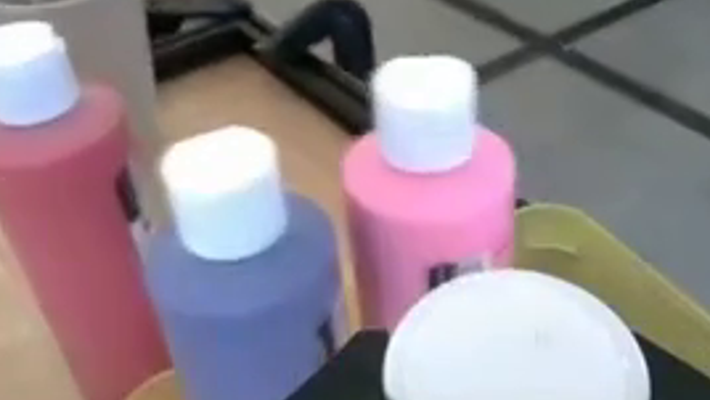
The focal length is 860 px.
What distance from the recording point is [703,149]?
71.21 inches

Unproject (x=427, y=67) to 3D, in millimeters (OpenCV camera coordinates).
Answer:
(20, -35, 231)

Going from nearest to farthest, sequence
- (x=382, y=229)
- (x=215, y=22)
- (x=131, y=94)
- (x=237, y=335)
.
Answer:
1. (x=237, y=335)
2. (x=382, y=229)
3. (x=131, y=94)
4. (x=215, y=22)

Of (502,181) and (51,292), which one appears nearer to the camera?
(502,181)

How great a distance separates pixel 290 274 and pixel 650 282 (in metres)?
0.151

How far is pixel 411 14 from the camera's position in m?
2.412

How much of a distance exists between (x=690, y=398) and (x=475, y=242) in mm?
151

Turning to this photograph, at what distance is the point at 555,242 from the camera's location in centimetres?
33.7

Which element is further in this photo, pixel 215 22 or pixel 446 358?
pixel 215 22

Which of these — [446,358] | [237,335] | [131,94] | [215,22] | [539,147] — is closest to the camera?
[446,358]

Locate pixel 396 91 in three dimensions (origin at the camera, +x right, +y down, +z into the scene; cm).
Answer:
(1.1, -2.8, 22.5)

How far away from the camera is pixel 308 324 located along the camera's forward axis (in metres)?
0.218

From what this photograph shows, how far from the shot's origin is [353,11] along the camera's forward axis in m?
0.560

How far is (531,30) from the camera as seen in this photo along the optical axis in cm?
228.5

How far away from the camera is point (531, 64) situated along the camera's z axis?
2150 millimetres

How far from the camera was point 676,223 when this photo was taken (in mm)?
1638

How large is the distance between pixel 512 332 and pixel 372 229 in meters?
0.150

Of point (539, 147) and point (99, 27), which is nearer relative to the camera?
point (99, 27)

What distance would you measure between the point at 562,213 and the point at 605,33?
2.043m

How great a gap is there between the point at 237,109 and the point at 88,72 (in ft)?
0.356

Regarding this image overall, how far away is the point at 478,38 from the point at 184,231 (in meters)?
2.136

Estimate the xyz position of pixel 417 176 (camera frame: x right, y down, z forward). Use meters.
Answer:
(0.017, -0.006, 0.232)

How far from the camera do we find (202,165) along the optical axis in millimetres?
206
